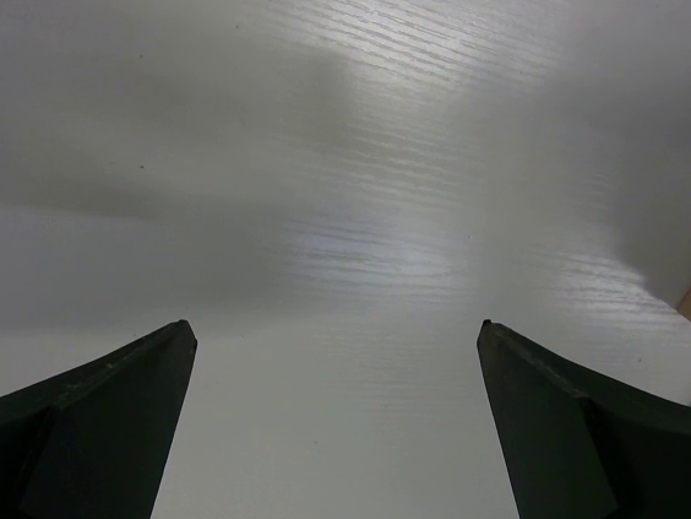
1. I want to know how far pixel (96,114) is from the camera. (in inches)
6.2
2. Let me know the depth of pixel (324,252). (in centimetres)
19.6
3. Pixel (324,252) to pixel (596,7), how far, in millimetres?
133
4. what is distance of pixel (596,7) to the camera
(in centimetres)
17.0
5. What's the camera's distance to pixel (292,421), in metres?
0.239
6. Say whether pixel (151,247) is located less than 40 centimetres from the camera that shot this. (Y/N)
Y
